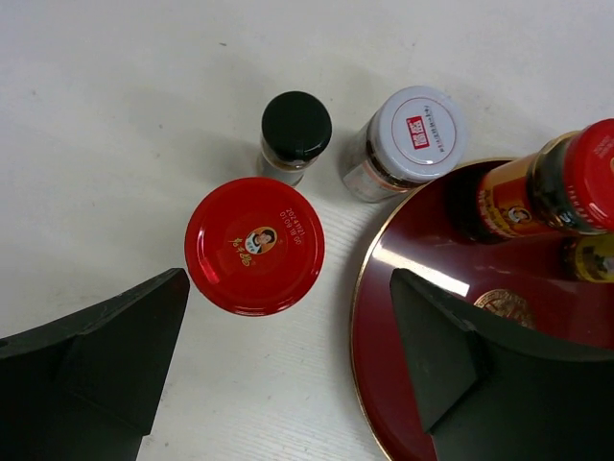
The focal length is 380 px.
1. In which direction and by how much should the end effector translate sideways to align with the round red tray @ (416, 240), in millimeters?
Right 108mm
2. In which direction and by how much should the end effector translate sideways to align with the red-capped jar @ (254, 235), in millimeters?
Left 17mm
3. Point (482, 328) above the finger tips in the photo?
No
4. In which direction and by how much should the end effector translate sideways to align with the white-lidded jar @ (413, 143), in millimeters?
Right 76mm
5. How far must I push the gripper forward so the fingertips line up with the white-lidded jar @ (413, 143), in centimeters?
Around 11.3cm
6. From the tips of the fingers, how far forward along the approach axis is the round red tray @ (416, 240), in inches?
Around 4.9in
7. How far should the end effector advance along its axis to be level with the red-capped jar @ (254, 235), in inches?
Around 1.2in
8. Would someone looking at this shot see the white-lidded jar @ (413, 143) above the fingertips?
Yes
